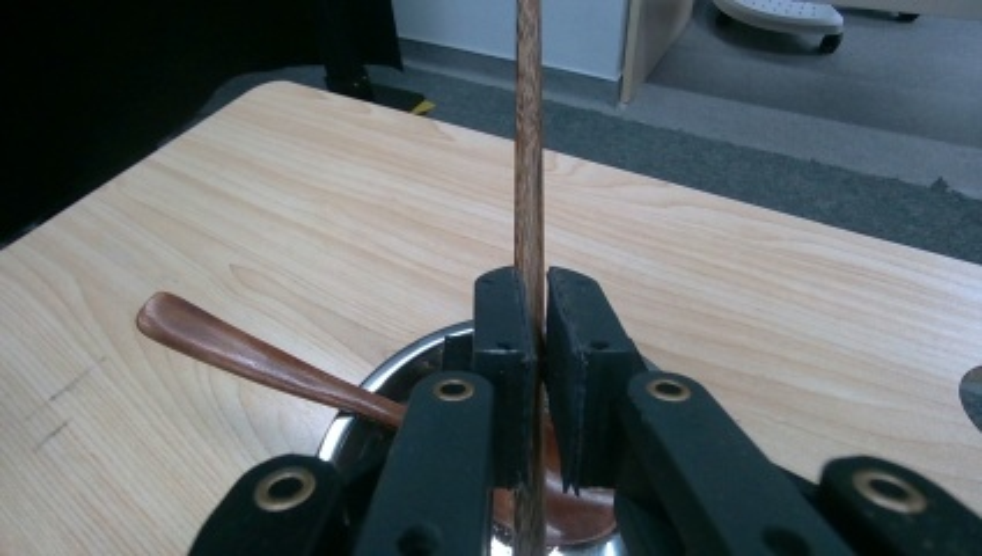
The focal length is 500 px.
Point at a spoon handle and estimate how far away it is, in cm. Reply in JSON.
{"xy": [174, 320], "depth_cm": 16.7}
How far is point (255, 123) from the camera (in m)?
0.410
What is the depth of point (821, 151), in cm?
121.6
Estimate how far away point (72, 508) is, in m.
0.218
